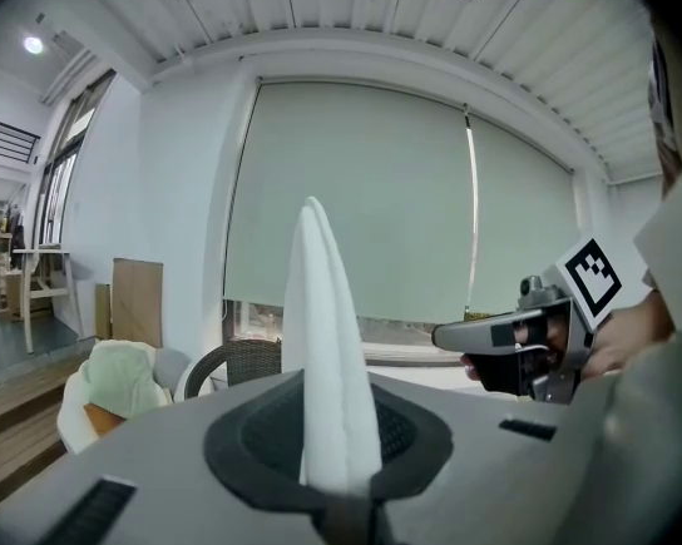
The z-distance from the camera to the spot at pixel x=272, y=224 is 1.20 metres.
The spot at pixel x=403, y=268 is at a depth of 1.26 metres.
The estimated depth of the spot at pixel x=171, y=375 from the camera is 0.81 metres.
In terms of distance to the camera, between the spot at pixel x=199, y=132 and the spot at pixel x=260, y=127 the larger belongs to the spot at pixel x=260, y=127.
